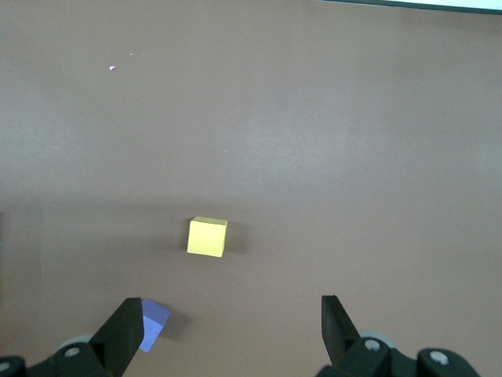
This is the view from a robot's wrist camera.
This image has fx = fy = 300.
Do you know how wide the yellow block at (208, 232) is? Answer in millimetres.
about 64 millimetres
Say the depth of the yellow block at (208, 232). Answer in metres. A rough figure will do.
about 0.55 metres
